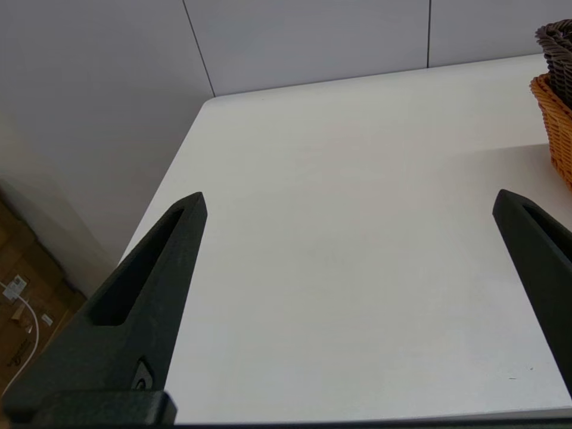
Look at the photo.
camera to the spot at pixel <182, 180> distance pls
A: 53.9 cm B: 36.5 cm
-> A: 53.9 cm
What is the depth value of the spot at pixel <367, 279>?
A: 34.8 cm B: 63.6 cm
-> A: 34.8 cm
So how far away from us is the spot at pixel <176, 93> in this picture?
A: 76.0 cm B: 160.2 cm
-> A: 76.0 cm
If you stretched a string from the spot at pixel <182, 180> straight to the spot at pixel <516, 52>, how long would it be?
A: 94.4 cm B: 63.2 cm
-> B: 63.2 cm
